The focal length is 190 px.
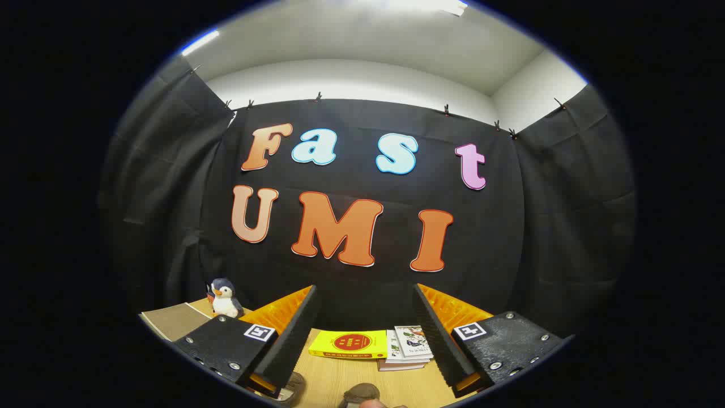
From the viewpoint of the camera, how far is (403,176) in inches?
33.69

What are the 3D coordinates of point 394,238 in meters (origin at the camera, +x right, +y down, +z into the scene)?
(0.112, 0.134, 0.803)

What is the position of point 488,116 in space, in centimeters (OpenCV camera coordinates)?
(116.3, -106.2, 129.6)

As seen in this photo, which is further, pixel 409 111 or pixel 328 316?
pixel 409 111

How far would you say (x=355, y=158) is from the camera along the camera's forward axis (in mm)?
872

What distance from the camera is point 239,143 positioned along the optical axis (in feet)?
3.092

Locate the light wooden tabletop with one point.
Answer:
[340,379]

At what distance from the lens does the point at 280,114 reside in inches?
37.61

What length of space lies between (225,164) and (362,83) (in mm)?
1280

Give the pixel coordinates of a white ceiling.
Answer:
(363,57)

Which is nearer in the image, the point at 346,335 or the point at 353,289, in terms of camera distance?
the point at 346,335

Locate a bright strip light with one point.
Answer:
(199,43)

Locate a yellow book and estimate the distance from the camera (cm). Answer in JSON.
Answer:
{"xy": [348, 344], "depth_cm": 46.4}

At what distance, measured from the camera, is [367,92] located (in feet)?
3.878

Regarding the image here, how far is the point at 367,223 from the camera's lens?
0.810 m

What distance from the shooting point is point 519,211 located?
83.6 centimetres

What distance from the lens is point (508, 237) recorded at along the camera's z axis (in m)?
0.810

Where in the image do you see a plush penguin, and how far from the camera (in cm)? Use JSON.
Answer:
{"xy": [225, 298], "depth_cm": 50.3}

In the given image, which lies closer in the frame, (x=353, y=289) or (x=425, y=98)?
(x=353, y=289)

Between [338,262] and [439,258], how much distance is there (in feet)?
1.499

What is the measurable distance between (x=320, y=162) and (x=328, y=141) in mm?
145

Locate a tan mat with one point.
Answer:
(175, 321)

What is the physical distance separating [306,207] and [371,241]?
13.72 inches
